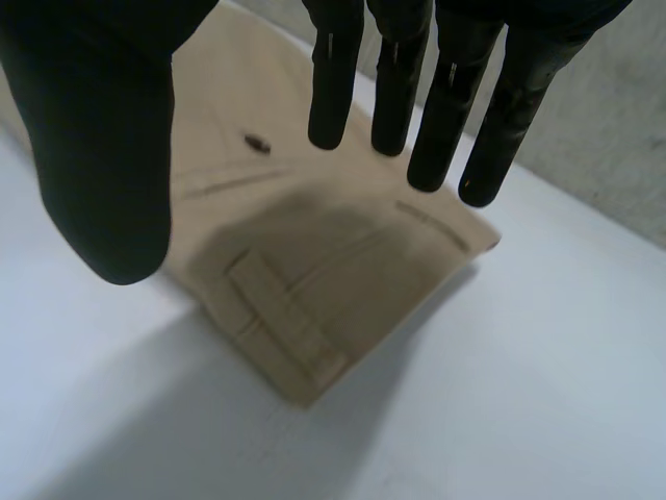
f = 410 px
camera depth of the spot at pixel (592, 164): 56 centimeters
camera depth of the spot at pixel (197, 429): 14 centimeters
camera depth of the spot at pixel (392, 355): 20 centimeters
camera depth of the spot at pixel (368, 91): 60 centimeters
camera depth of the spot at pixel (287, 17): 68 centimeters
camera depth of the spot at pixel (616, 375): 25 centimeters
